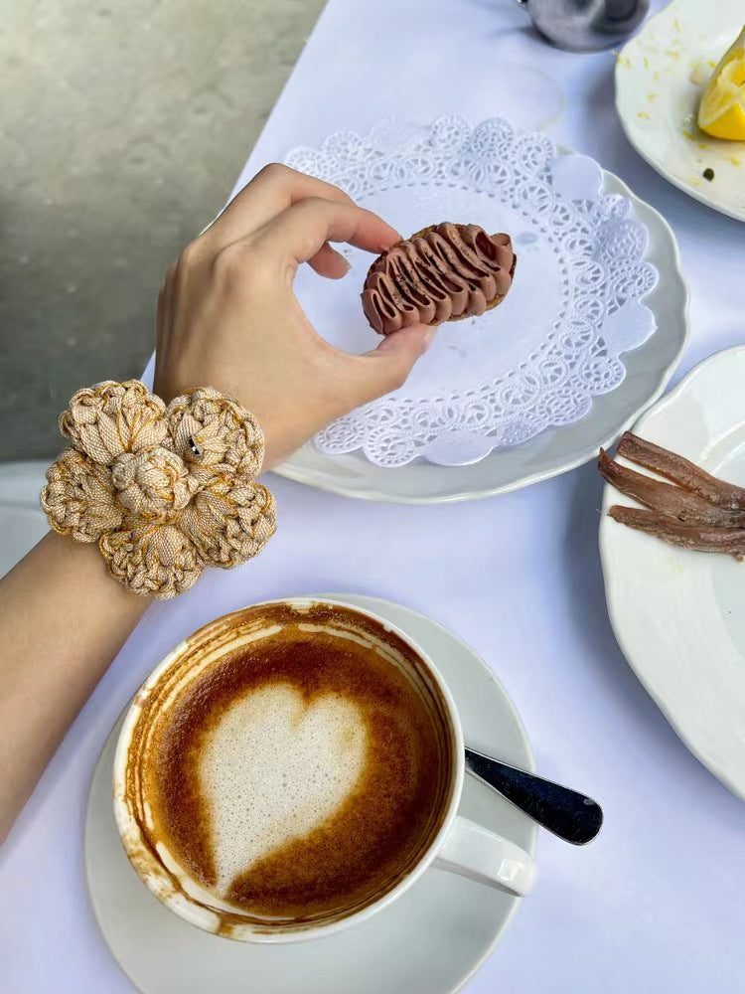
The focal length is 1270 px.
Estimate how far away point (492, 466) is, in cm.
47.2
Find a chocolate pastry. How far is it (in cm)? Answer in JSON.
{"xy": [437, 276], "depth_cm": 49.2}
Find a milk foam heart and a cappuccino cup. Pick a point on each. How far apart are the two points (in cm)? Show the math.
Milk foam heart: pixel (276, 771), depth ~ 39.5 cm
Cappuccino cup: pixel (298, 774), depth ~ 39.4 cm
Gap across the image ~ 0.7 cm
Depth gap = 39.5 - 39.4 = 0.1 cm
Total distance = sqrt(gap across the image**2 + depth gap**2) = sqrt(0.7**2 + 0.1**2) = 0.7 cm
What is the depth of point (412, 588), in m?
0.457
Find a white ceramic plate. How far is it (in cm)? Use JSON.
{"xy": [552, 441], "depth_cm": 47.5}
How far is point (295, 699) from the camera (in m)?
0.407
